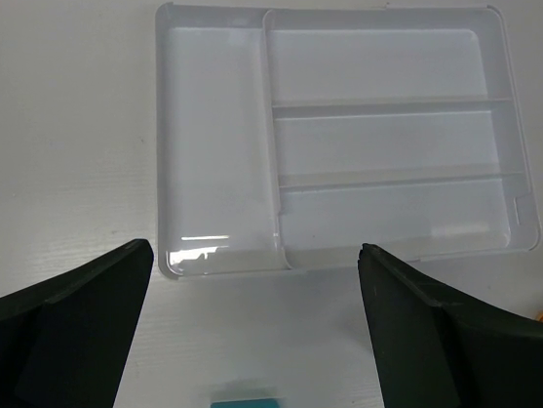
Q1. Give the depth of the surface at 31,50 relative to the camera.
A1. 38.6 cm

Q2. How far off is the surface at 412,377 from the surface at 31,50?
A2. 45.2 cm

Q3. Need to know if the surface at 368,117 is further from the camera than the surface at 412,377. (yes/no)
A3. yes

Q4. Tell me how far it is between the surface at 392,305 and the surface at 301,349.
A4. 29.5 cm

